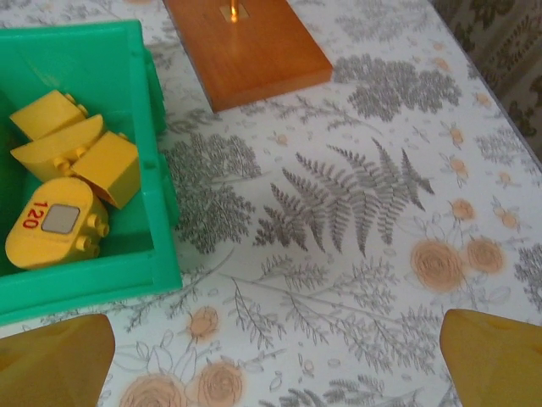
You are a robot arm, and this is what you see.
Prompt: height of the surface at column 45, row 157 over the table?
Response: 3.7 cm

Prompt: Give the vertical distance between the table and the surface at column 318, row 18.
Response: 0.0 cm

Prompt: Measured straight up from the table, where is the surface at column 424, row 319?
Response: 0.0 cm

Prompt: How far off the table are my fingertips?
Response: 13.4 cm

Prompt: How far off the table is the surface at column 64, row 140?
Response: 3.7 cm

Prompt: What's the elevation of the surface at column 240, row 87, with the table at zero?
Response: 1.8 cm

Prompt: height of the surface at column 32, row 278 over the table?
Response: 4.7 cm

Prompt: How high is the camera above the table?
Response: 23.3 cm

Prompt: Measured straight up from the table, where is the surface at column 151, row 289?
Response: 3.1 cm

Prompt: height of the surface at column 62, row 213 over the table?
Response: 3.6 cm

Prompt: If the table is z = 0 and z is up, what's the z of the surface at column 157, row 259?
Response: 4.6 cm

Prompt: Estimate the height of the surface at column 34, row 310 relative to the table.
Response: 3.5 cm

